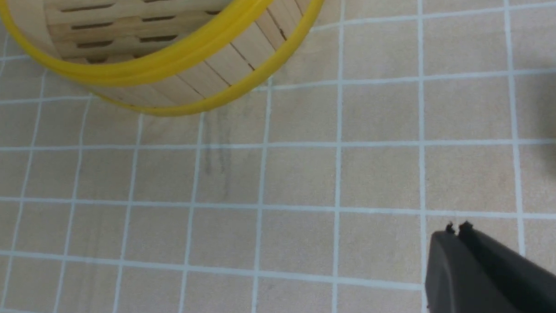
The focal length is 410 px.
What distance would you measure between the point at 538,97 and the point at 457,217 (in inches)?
3.25

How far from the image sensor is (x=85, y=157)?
327 mm

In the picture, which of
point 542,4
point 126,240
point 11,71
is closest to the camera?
point 542,4

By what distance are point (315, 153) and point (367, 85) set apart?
0.06m

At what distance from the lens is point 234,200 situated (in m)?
0.28

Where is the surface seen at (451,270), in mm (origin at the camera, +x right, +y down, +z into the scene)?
(40, 26, 95)

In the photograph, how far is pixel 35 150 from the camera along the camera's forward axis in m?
0.34

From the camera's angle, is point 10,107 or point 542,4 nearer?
point 542,4

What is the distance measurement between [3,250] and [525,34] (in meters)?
0.40

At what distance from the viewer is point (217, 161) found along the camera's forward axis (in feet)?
0.95

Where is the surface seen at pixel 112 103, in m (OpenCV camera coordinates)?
(-0.129, -0.041, 0.327)

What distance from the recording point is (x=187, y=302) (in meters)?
0.27

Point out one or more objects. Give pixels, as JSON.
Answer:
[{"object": "steamer", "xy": [209, 58]}]

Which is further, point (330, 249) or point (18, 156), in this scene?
point (18, 156)

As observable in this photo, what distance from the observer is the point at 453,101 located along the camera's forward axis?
250mm

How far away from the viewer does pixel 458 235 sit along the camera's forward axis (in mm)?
113

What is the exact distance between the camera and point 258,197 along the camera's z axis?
10.84 inches

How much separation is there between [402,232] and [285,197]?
0.248 ft
